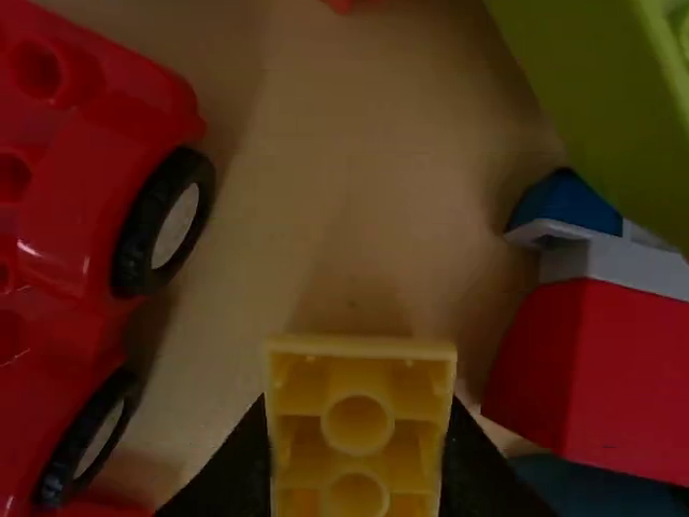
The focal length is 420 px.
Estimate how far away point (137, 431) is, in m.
0.103
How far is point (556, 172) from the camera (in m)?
0.078
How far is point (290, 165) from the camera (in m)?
0.085
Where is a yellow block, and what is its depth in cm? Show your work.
Position in the image: (357, 423)
Edge pixels: (268, 424), (445, 432)
Apparent size = sqrt((445 - 268)^2 + (432 - 424)^2) = 177 px
Real size ≈ 3.1 cm
Distance from the camera = focal length * real size / apparent size = 420 * 3.1 / 177 = 7.4 cm
